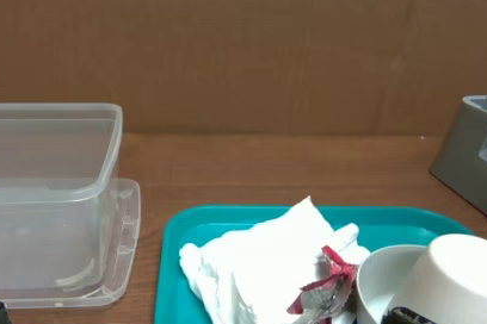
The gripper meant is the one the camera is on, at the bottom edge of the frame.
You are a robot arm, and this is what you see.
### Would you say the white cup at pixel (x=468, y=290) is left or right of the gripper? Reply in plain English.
Aligning the TCP with the white cup at pixel (x=468, y=290) requires a shift to the right.

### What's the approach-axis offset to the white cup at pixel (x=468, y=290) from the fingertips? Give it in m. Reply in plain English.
The gripper's remaining advance to be level with the white cup at pixel (x=468, y=290) is 0.097 m.

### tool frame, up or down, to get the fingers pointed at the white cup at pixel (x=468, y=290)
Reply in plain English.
For pointing at the white cup at pixel (x=468, y=290), the required vertical shift in the gripper's own frame is down.

